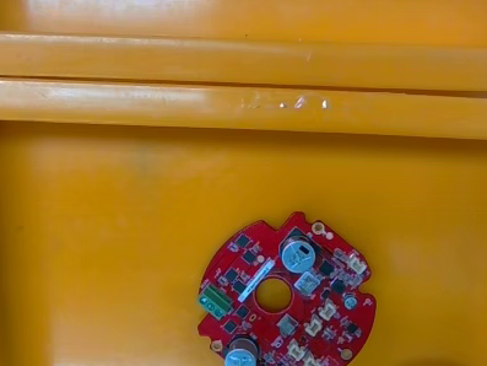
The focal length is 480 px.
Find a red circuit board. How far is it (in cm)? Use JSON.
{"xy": [336, 273], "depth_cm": 24.8}
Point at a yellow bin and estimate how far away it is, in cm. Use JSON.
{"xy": [102, 136], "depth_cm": 23.9}
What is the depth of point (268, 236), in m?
0.248
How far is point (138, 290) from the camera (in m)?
0.260
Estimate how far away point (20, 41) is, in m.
0.167
